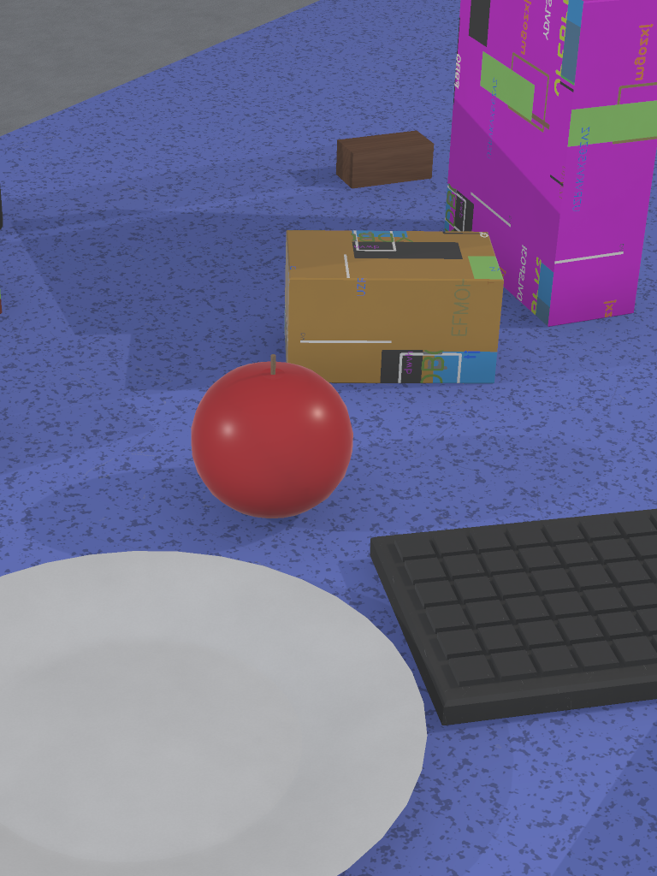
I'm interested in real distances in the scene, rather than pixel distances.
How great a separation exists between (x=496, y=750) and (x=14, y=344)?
17.47 inches

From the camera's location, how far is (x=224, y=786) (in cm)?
66.3

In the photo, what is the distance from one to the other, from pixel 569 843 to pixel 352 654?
0.429 feet

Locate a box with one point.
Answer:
[393, 305]

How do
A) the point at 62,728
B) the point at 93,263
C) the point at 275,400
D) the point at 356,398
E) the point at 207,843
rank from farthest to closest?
1. the point at 93,263
2. the point at 356,398
3. the point at 275,400
4. the point at 62,728
5. the point at 207,843

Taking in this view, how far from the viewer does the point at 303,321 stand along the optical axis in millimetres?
944

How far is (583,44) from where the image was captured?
94.7 centimetres

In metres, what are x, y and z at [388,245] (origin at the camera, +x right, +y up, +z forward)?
(0.036, 0.115, 0.974)

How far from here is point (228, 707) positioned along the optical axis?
27.74 inches

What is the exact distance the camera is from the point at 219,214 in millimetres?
1180

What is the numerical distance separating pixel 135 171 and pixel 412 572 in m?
0.574

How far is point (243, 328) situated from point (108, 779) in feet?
1.371

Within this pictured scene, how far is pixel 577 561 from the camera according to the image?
78.5 centimetres

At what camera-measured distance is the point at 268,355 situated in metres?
0.995

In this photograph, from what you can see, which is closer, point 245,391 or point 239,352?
point 245,391

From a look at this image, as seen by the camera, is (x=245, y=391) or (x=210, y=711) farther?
(x=245, y=391)

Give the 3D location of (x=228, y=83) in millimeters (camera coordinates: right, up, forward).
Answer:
(-87, 309, 1431)

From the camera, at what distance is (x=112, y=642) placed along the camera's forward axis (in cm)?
74.1
